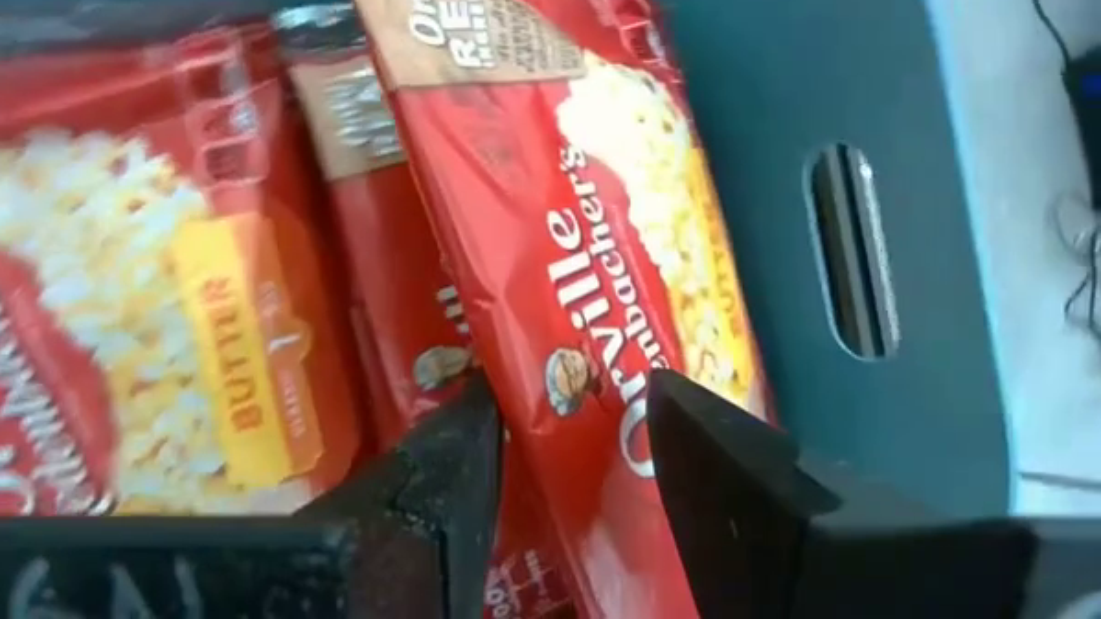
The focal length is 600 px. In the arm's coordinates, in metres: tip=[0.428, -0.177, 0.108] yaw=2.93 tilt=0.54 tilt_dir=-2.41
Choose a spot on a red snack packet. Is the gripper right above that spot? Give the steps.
Red snack packet: at (416, 327)
Spot straight below the gripper: (571, 393)
Offset right in the picture ≈ -0.022 m
Offset up in the picture ≈ 0.012 m
Picture right, in the arm's axes = (cos(yaw), sin(yaw)) = (cos(2.93), sin(2.93)) = (-0.978, 0.210)
Picture up, in the arm's axes = (-sin(yaw), cos(yaw)) = (-0.210, -0.978)
Move = offset right × picture right + offset up × picture up = -0.022 × (-0.978, 0.210) + 0.012 × (-0.210, -0.978) = (0.019, -0.016) m
Target = tip + move = (0.428, -0.177) + (0.019, -0.016) = (0.447, -0.193) m
Distance to move = √(0.019² + (-0.016)²) = 0.025 m
Lined up (within 0.02 m)? 0.025 ≥ 0.02, so no
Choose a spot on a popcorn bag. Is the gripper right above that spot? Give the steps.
Popcorn bag: at (138, 386)
Spot straight below the gripper: (571, 393)
Offset right in the picture ≈ -0.080 m
Offset up in the picture ≈ -0.001 m
Picture right, in the arm's axes = (cos(yaw), sin(yaw)) = (cos(2.93), sin(2.93)) = (-0.978, 0.210)
Picture up, in the arm's axes = (-sin(yaw), cos(yaw)) = (-0.210, -0.978)
Move = offset right × picture right + offset up × picture up = -0.080 × (-0.978, 0.210) + (-0.001) × (-0.210, -0.978) = (0.078, -0.016) m
Target = tip + move = (0.428, -0.177) + (0.078, -0.016) = (0.506, -0.193) m
Distance to move = √(0.078² + (-0.016)²) = 0.080 m
Lined up (within 0.02 m)? 0.080 ≥ 0.02, so no
